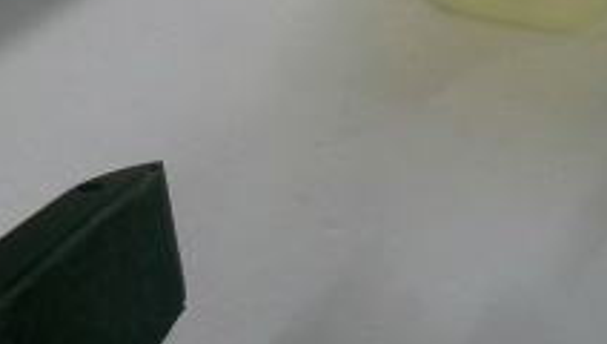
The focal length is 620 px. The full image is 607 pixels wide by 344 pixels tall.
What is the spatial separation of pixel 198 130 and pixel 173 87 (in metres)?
0.02

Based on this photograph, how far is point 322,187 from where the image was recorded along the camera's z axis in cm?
14.3

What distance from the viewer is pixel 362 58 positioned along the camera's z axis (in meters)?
0.16

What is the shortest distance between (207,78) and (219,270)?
0.05 meters

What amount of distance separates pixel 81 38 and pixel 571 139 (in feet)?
0.43

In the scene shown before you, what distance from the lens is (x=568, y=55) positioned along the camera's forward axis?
0.15 metres

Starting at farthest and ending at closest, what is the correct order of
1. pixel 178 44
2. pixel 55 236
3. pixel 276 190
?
pixel 178 44
pixel 276 190
pixel 55 236

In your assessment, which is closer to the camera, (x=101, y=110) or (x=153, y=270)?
(x=153, y=270)

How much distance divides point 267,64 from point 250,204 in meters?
0.04

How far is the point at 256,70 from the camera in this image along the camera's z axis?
16.4 centimetres

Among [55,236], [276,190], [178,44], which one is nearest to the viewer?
[55,236]

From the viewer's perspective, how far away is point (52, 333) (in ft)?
0.23

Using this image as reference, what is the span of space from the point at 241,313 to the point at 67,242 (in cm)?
6.2

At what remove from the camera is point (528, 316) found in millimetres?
117

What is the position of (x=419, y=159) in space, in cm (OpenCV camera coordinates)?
(2.7, -0.3, 14.2)

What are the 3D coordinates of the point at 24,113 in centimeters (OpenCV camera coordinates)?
(-6.8, -1.4, 16.9)

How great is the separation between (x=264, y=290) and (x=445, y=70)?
70mm

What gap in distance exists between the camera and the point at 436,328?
120 mm

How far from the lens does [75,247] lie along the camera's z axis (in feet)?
0.25

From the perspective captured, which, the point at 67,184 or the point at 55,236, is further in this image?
the point at 67,184

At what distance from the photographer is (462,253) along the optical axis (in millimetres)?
127

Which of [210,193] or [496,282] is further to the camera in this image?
[210,193]

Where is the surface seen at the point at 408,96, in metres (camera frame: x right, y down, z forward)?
(0.026, -0.019, 0.152)
